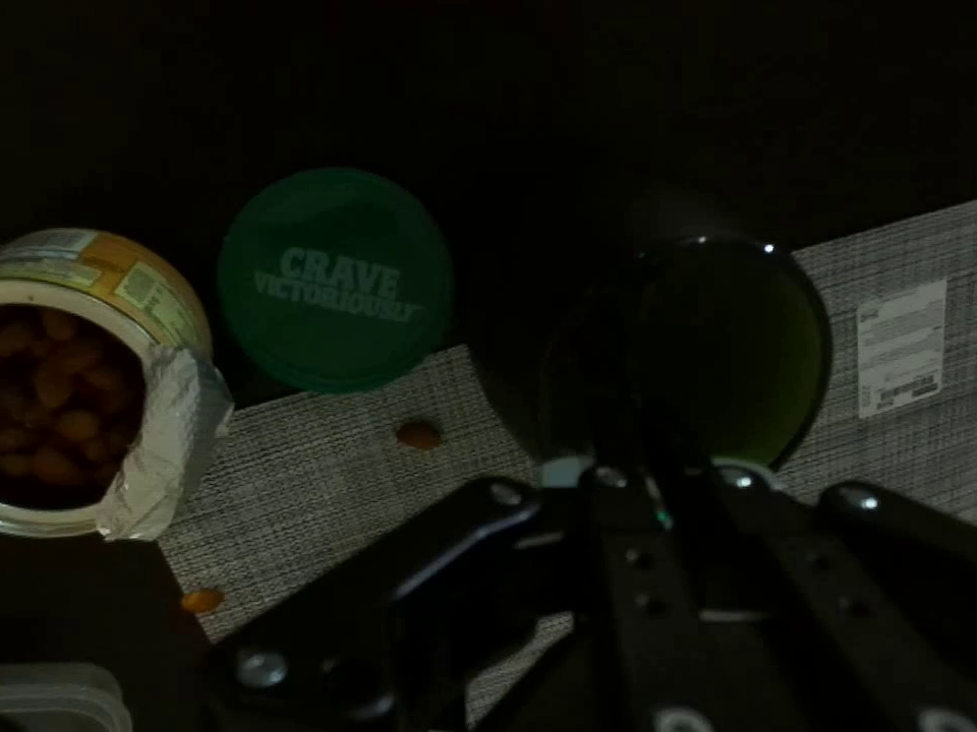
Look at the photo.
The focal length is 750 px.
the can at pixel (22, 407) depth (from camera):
240 mm
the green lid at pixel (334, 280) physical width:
85 mm
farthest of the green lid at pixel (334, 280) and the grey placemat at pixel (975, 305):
The grey placemat
